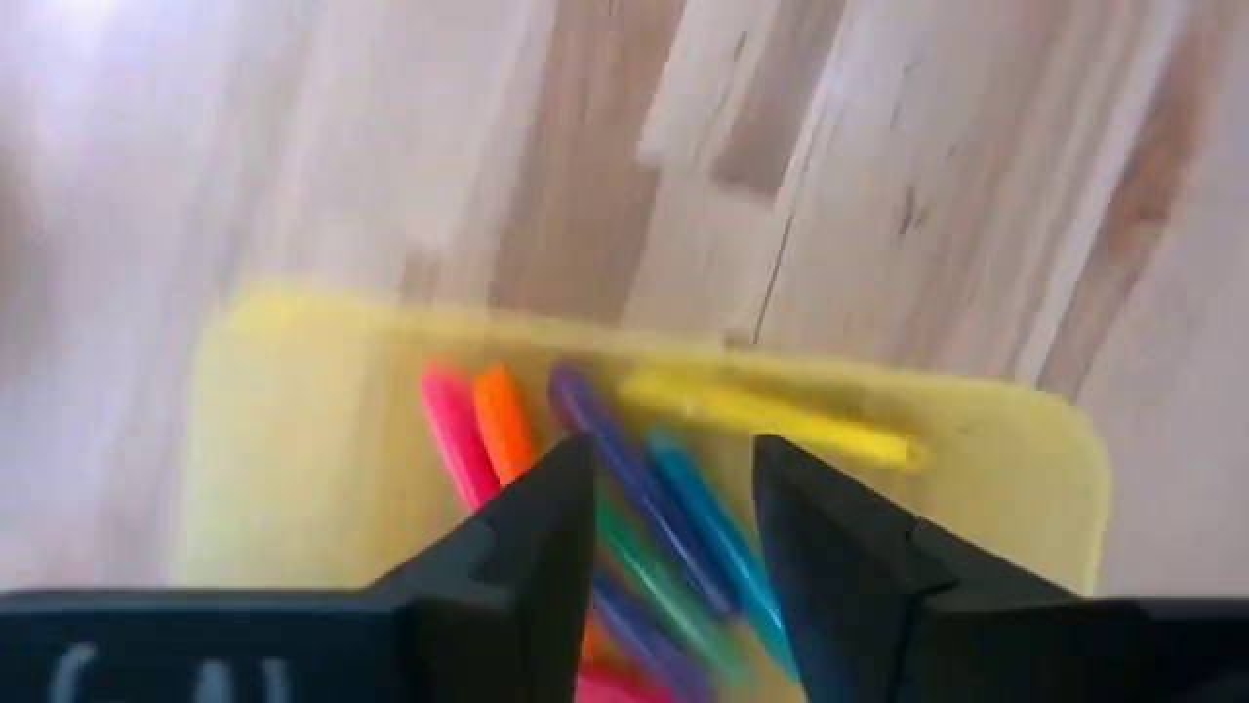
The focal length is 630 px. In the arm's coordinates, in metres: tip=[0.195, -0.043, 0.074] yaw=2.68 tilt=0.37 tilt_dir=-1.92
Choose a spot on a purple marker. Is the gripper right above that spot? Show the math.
Purple marker: at (578, 409)
Where the gripper would land: (675, 426)
Error right in the image ≈ -0.029 m
Error up in the image ≈ 0.005 m
Image right, in the arm's axes = (cos(yaw), sin(yaw)) = (cos(2.68), sin(2.68)) = (-0.895, 0.445)
Image up, in the arm's axes = (-sin(yaw), cos(yaw)) = (-0.445, -0.895)
Move = error right × image right + error up × image up = -0.029 × (-0.895, 0.445) + 0.005 × (-0.445, -0.895) = (0.024, -0.017) m
Target = tip + move = (0.195, -0.043) + (0.024, -0.017) = (0.219, -0.060) m
Distance to move = √(0.024² + (-0.017)²) = 0.029 m
Lined up (within 0.02 m)? 0.029 ≥ 0.02, so no
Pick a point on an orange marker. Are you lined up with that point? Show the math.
Orange marker: at (496, 399)
Where the gripper would land: (675, 426)
Error right in the image ≈ -0.050 m
Error up in the image ≈ 0.009 m
Image right, in the arm's axes = (cos(yaw), sin(yaw)) = (cos(2.68), sin(2.68)) = (-0.895, 0.445)
Image up, in the arm's axes = (-sin(yaw), cos(yaw)) = (-0.445, -0.895)
Move = error right × image right + error up × image up = -0.050 × (-0.895, 0.445) + 0.009 × (-0.445, -0.895) = (0.041, -0.030) m
Target = tip + move = (0.195, -0.043) + (0.041, -0.030) = (0.236, -0.073) m
Distance to move = √(0.041² + (-0.030)²) = 0.051 m
Lined up (within 0.02 m)? 0.051 ≥ 0.02, so no
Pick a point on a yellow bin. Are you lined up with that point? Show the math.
Yellow bin: at (319, 504)
Where the gripper would land: (675, 426)
Error right in the image ≈ -0.114 m
Error up in the image ≈ -0.027 m
Image right, in the arm's axes = (cos(yaw), sin(yaw)) = (cos(2.68), sin(2.68)) = (-0.895, 0.445)
Image up, in the arm's axes = (-sin(yaw), cos(yaw)) = (-0.445, -0.895)
Move = error right × image right + error up × image up = -0.114 × (-0.895, 0.445) + (-0.027) × (-0.445, -0.895) = (0.114, -0.027) m
Target = tip + move = (0.195, -0.043) + (0.114, -0.027) = (0.309, -0.070) m
Distance to move = √(0.114² + (-0.027)²) = 0.117 m
Lined up (within 0.02 m)? 0.117 ≥ 0.02, so no
